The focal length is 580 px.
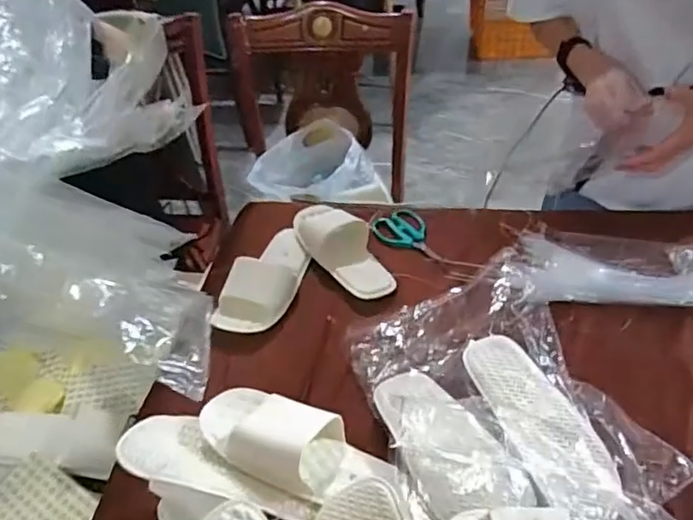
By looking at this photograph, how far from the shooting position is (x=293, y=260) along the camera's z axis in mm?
930

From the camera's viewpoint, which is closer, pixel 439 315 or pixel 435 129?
pixel 439 315

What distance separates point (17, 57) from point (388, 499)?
19.23 inches

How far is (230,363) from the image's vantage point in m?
0.83

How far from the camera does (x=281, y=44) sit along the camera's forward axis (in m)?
1.35

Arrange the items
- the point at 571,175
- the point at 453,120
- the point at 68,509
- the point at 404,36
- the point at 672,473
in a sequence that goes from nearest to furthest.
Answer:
1. the point at 672,473
2. the point at 68,509
3. the point at 571,175
4. the point at 404,36
5. the point at 453,120

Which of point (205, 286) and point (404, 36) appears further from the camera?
point (404, 36)

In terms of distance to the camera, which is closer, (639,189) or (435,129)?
(639,189)

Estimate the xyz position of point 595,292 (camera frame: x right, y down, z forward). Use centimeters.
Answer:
(35.3, 4.6, 81.8)

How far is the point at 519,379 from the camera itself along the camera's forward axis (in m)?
0.68

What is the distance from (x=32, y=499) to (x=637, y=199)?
100.4 centimetres

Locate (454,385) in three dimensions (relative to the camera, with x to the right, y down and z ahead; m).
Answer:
(0.129, 0.149, 0.688)

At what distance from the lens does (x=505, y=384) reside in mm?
676

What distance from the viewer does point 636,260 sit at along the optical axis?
87.0 cm

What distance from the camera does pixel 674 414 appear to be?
701 millimetres

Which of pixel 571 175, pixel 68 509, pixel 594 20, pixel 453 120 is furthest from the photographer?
pixel 453 120

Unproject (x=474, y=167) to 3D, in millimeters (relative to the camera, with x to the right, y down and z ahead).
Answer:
(581, -422, 2611)

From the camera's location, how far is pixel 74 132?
41.4 cm

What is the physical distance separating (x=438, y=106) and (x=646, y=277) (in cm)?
215.1

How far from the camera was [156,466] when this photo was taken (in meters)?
0.60

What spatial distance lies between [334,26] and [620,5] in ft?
2.17

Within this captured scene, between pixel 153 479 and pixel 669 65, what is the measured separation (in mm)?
879

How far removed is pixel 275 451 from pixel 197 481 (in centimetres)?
8.8
